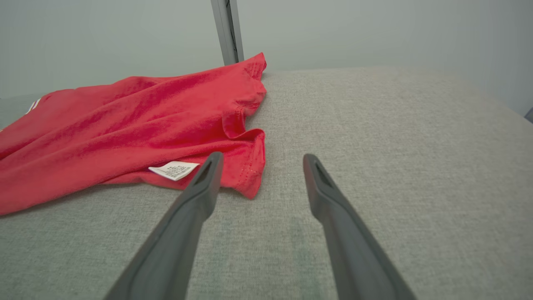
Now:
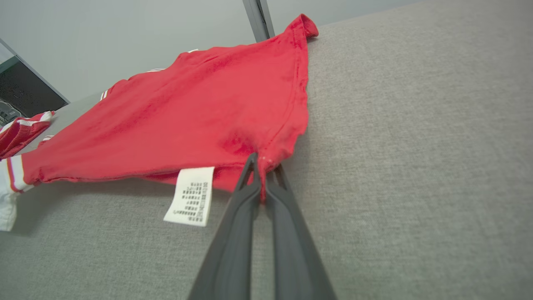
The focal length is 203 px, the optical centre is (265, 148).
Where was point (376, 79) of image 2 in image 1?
[345, 148]
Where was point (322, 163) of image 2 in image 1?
[288, 253]
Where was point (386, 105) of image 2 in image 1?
[356, 183]
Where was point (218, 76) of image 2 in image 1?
[177, 113]
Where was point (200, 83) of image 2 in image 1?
[153, 117]
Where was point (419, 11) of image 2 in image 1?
[383, 78]
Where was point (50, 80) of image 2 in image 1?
out of view
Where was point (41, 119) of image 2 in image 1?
out of view
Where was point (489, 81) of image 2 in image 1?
[449, 168]
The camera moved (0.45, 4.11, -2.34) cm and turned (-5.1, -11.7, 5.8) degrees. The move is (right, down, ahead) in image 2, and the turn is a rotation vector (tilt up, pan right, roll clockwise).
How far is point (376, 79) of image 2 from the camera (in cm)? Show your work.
Match in image 1: (345, 148)
Lens distortion: small
With the camera's turn undone = (345, 148) rotated by (5.1, 11.7, -5.8) degrees = (397, 117)
Shift in y = 117 - 79 = 38 px
Pixels from centre = 117 - 148 = -31 px
Depth = (focal length × move down - pixels from centre × move ahead) / shift = (203 × 4.11 - (-31) × (-2.34)) / 38 = (834.33 - 72.54) / 38 = 761.79 / 38 = 20.0 cm
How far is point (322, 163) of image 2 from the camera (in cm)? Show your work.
Match in image 1: (288, 253)
Lens distortion: small
With the camera's turn undone = (288, 253) rotated by (5.1, 11.7, -5.8) degrees = (340, 231)
Shift in y = 231 - 163 = 68 px
Pixels from centre = 231 - 148 = 83 px
Depth = (focal length × move down - pixels from centre × move ahead) / shift = (203 × 4.11 - 83 × (-2.34)) / 68 = (834.33 - (-194.22)) / 68 = 1028.55 / 68 = 15.1 cm
